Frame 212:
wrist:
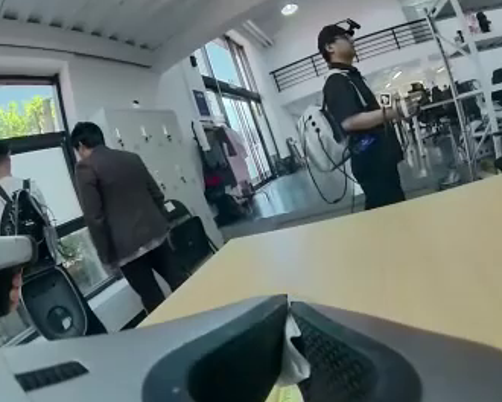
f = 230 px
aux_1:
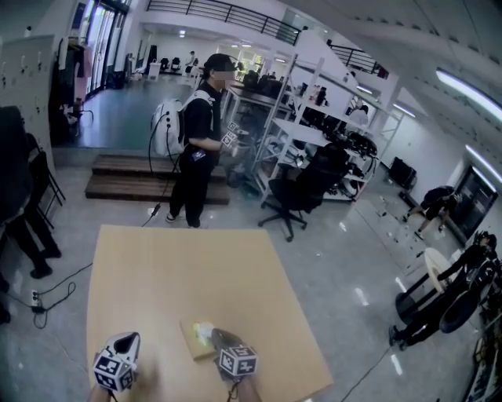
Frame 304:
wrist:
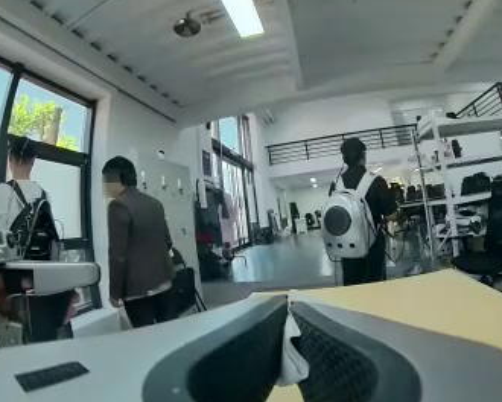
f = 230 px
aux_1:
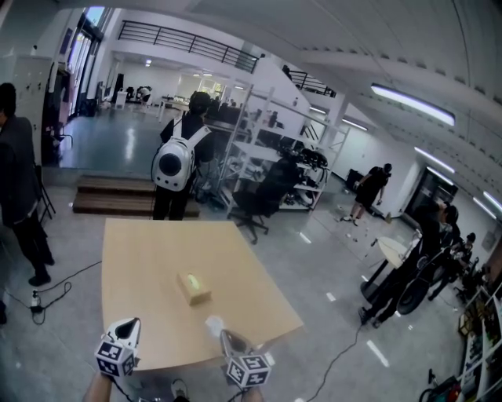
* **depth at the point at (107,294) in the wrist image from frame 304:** 6.8 feet
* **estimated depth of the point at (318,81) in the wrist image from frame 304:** 8.5 feet
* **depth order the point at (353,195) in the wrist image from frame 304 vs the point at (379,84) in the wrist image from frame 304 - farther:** the point at (379,84) in the wrist image from frame 304
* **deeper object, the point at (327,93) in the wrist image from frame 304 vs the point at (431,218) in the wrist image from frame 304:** the point at (327,93) in the wrist image from frame 304
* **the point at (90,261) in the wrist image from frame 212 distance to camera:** 7.2 feet
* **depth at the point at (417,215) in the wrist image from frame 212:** 1.6 feet
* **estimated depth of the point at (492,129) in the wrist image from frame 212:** 3.7 feet
